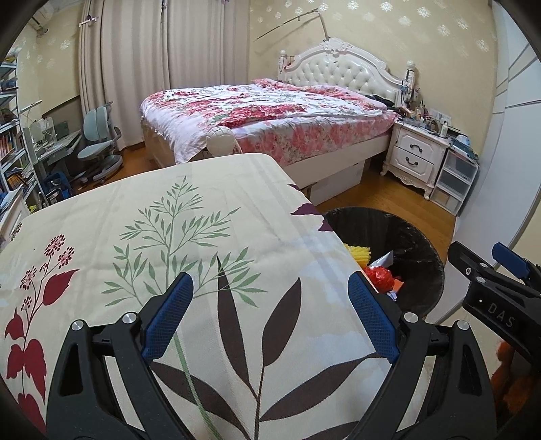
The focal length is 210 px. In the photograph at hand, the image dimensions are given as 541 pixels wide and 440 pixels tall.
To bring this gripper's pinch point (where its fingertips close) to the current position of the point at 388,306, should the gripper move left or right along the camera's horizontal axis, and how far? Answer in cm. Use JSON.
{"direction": "right", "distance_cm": 5.3}

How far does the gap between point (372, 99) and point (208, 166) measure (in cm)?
184.8

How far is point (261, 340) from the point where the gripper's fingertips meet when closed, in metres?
0.070

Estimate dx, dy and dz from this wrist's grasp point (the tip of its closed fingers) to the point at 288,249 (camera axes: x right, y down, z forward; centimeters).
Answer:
(2.0, 0.0, 10.2)

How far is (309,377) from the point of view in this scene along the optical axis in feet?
0.416

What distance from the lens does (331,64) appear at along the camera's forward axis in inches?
74.59

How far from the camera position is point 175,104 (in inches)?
43.15

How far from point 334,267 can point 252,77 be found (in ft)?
11.835

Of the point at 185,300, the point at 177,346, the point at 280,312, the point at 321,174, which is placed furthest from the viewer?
the point at 321,174

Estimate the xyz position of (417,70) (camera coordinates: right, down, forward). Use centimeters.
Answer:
(144.9, -147.5, 128.1)

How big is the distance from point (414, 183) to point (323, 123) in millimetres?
1222

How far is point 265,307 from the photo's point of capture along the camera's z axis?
177 mm

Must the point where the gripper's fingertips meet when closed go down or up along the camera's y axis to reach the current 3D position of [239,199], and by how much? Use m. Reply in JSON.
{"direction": "up", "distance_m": 0.063}

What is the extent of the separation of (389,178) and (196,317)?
6.625 ft

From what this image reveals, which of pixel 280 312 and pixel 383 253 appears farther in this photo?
pixel 383 253

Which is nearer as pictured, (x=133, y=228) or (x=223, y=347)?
(x=223, y=347)

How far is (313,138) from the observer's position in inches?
36.14

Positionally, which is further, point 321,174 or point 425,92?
point 425,92

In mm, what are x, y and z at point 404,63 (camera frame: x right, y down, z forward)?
(1354, -1570, 1337)

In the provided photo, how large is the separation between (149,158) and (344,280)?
245.6 centimetres

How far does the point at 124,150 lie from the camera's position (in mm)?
2216

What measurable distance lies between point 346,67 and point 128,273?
8.495 ft

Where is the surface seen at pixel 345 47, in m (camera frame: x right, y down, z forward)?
(0.838, -1.940, 1.652)

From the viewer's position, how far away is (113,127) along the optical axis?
1669 mm

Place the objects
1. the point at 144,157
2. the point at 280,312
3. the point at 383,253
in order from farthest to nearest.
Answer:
1. the point at 144,157
2. the point at 383,253
3. the point at 280,312

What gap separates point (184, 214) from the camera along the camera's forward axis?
0.273 metres

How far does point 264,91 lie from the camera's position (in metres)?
1.849
